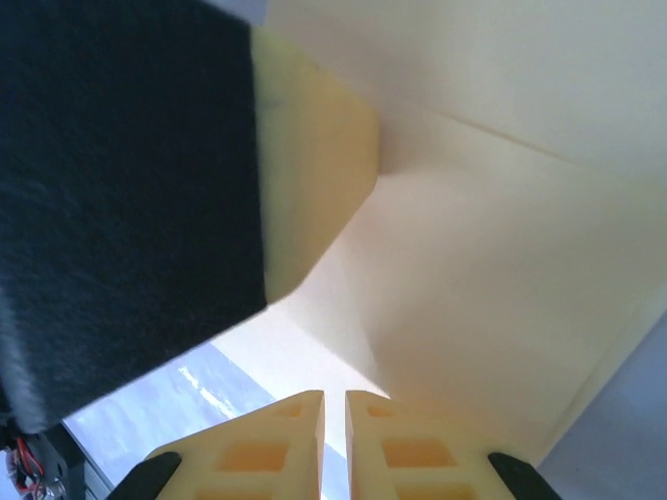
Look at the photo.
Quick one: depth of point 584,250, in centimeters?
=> 7 centimeters
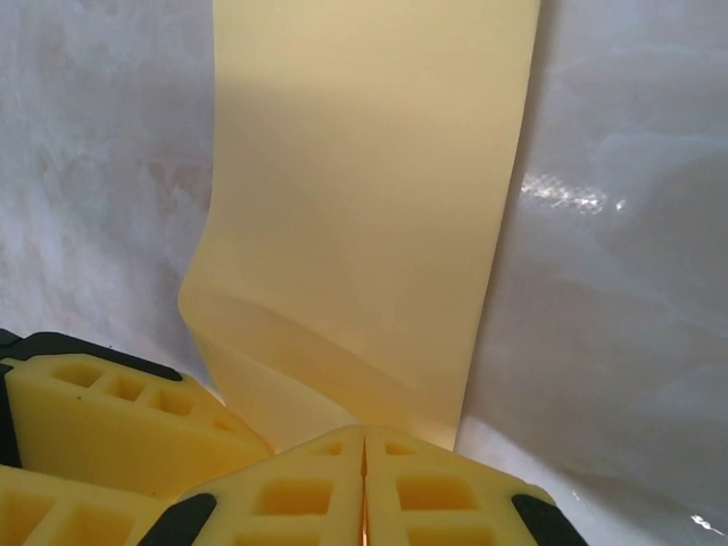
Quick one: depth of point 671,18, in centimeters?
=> 7 centimeters
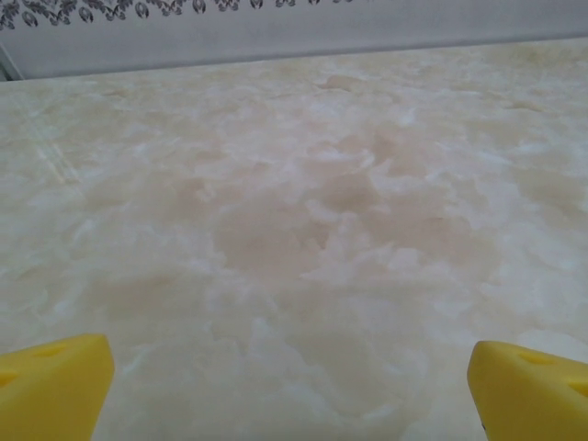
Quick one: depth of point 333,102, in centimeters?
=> 32 centimeters
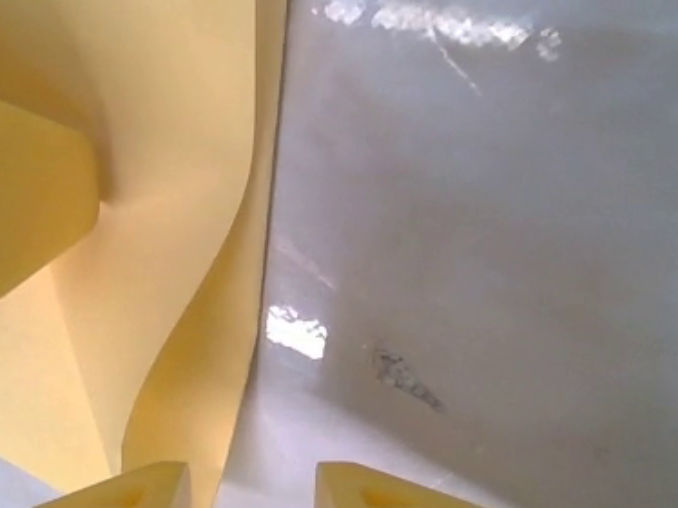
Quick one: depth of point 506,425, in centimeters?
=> 10 centimeters
